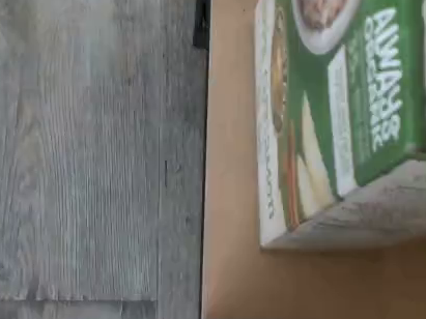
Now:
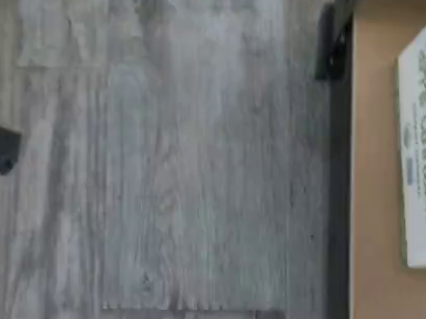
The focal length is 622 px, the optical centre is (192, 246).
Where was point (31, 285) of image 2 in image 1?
out of view
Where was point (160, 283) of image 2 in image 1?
[17, 271]
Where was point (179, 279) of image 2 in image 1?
[39, 266]
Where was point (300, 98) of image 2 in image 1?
[177, 68]
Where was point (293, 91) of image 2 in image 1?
[170, 60]
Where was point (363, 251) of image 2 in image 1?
[216, 231]
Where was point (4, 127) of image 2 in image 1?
out of view
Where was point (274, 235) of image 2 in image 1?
[145, 218]
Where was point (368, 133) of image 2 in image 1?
[224, 99]
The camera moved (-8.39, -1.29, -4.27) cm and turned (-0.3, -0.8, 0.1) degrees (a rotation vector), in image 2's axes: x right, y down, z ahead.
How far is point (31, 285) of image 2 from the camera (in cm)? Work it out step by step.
Match in image 1: out of view, so can't triangulate
Depth ~ 44.9 cm
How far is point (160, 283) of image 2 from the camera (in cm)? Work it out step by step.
Match in image 1: (17, 271)
Lens distortion: small
Corrected for the turn = (17, 271) rotated by (0.3, 0.8, -0.1) degrees = (26, 268)
Shift in x = 26 - 160 = -134 px
Pixels from centre = 26 - 192 = -166 px
Depth = (focal length * move right - pixels from centre * move ahead) / shift = (622 * (-8.39) - (-166) * (-4.27)) / (-134) = (-5218.58 - 708.82) / (-134) = -5927.4 / (-134) = 44.2 cm
